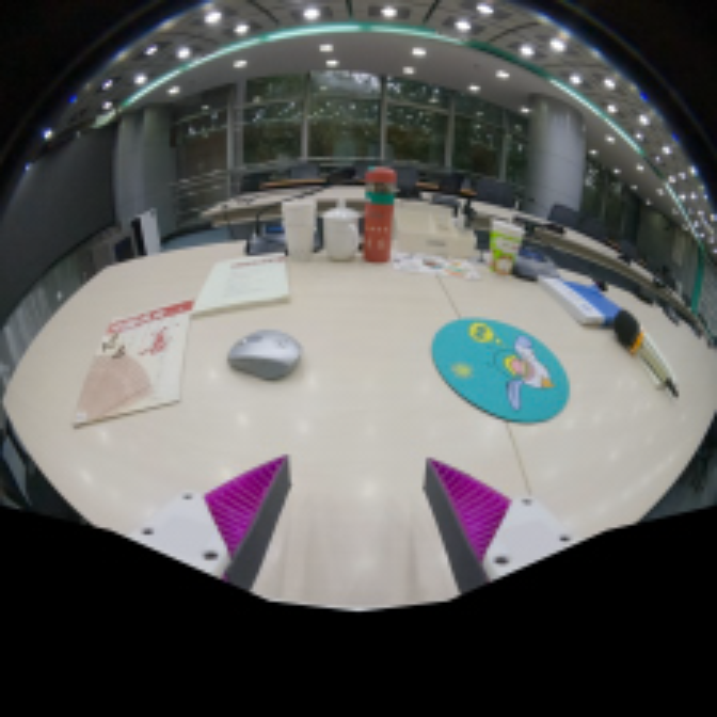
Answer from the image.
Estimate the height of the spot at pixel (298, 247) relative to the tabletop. Approx. 3.6 centimeters
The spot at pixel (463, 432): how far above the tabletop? Approx. 0.0 centimeters
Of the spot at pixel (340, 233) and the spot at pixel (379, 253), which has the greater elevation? The spot at pixel (340, 233)
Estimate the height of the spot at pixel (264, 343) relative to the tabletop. Approx. 3.4 centimeters
